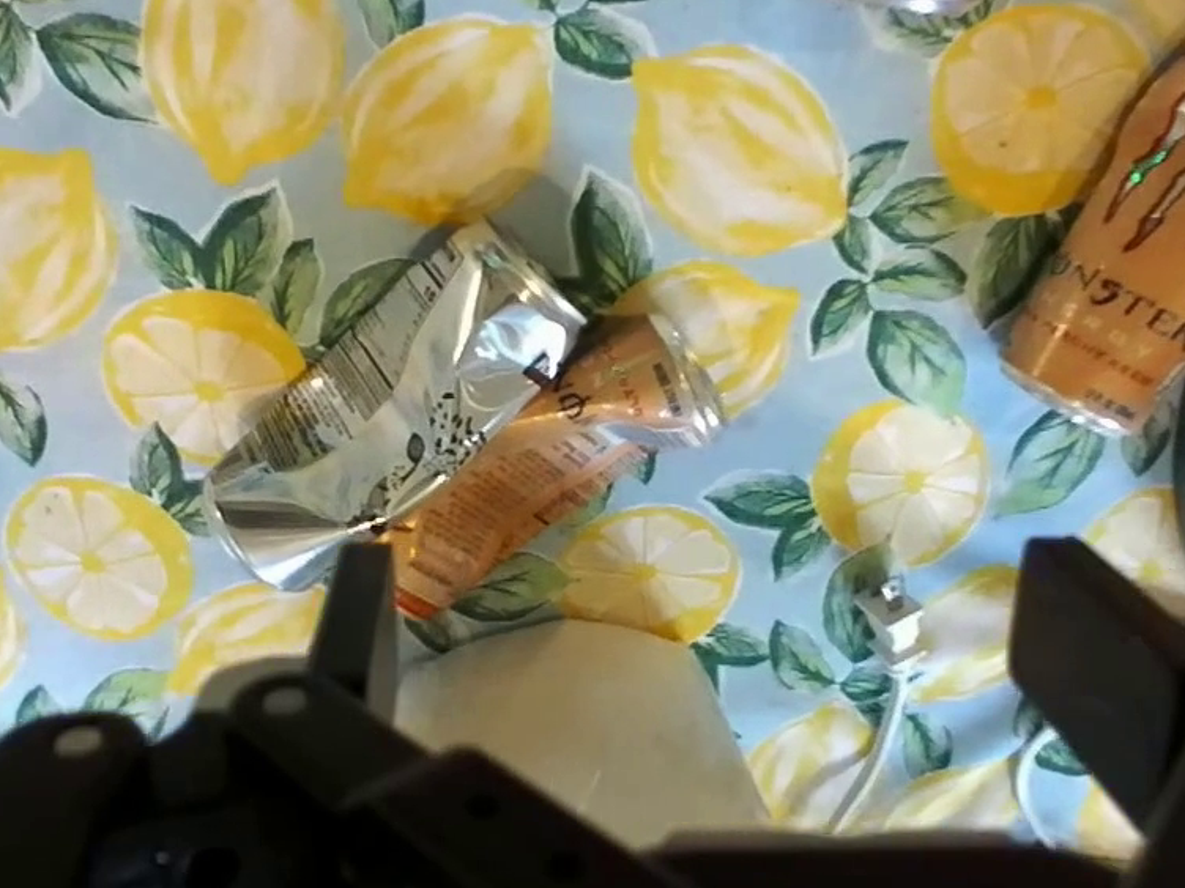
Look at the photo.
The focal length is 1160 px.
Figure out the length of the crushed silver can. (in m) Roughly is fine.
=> It's 0.15 m long.
